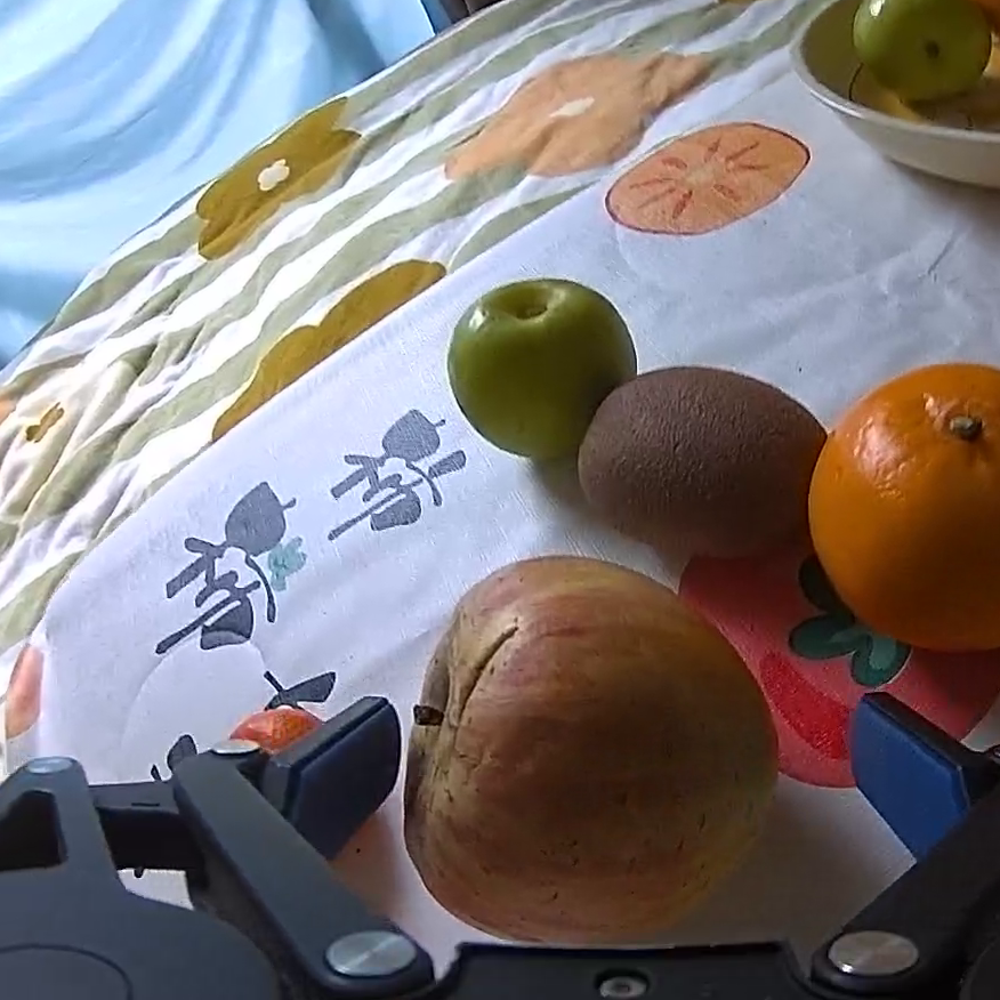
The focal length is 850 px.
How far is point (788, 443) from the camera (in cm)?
19.4
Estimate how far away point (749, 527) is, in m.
0.195
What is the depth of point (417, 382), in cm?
30.7
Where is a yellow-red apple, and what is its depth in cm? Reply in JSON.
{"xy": [587, 744], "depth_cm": 11.3}
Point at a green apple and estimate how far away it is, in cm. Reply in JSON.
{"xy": [920, 37], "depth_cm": 26.9}
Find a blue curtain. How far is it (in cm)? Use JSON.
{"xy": [67, 69], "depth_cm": 108.8}
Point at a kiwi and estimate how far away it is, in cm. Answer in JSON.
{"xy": [701, 459], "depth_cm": 19.5}
